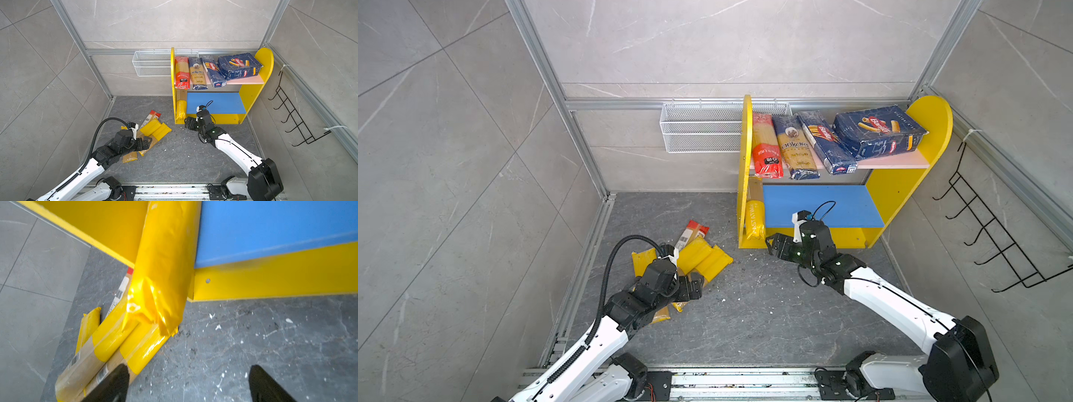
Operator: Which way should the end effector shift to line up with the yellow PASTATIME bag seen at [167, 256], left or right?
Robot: left
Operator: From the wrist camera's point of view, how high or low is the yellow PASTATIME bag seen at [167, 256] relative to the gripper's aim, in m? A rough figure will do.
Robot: up: 0.05
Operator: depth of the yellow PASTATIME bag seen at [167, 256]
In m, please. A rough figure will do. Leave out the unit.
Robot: 0.14
